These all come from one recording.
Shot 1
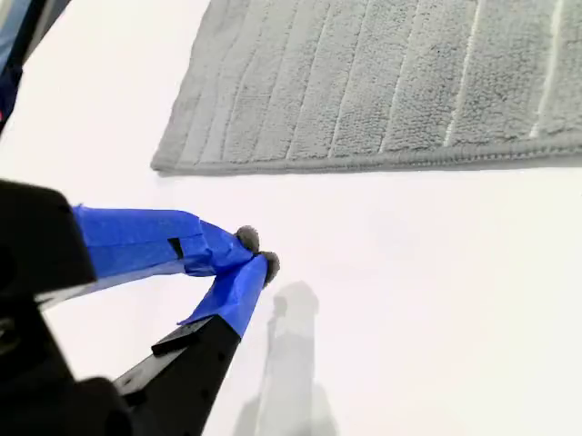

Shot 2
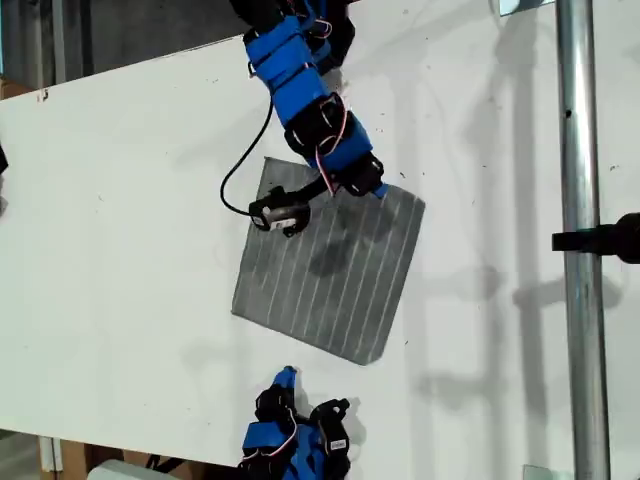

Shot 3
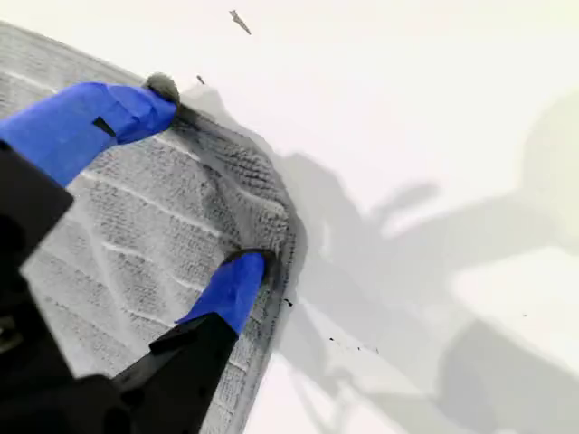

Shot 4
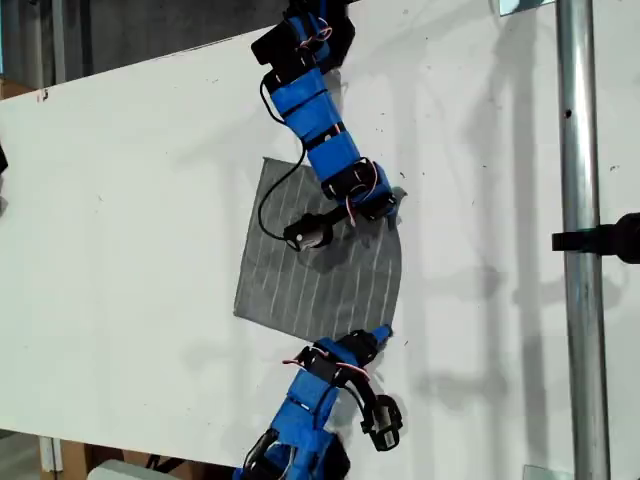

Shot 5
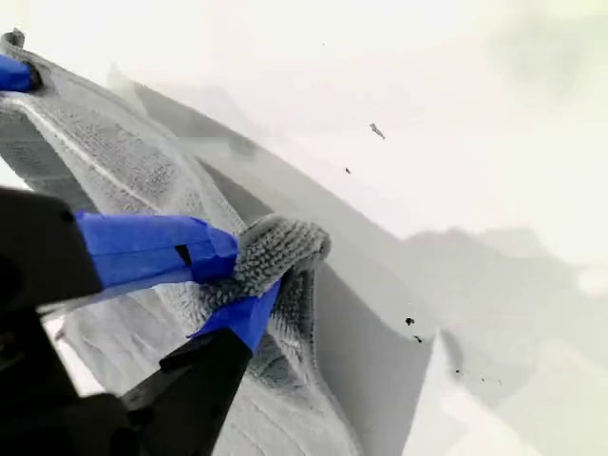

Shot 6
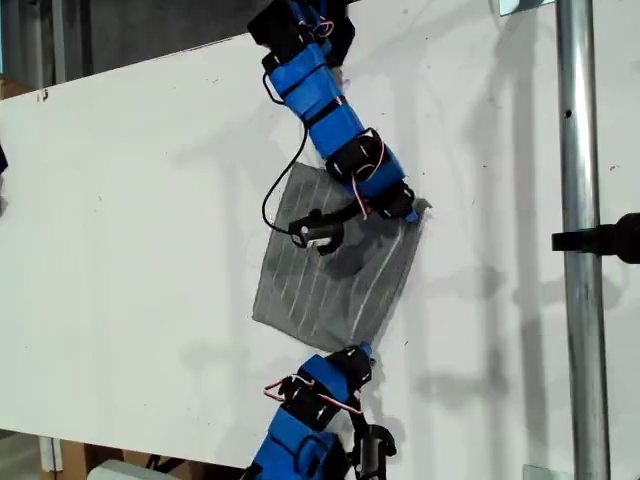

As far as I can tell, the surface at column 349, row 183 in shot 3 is 12.2 centimetres from the camera.
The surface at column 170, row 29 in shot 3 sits 12.9 centimetres from the camera.
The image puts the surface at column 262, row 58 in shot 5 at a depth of 19.0 centimetres.
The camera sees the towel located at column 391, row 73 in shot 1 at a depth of 16.4 centimetres.
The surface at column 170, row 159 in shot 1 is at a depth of 25.6 centimetres.
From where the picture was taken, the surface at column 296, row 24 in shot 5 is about 17.9 centimetres away.
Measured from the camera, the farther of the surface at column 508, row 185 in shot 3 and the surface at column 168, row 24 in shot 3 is the surface at column 168, row 24 in shot 3.
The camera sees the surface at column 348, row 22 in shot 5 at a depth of 16.7 centimetres.
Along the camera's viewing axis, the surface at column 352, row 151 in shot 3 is 11.8 centimetres out.
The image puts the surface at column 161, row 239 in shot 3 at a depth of 15.8 centimetres.
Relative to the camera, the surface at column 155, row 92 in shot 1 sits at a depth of 29.7 centimetres.
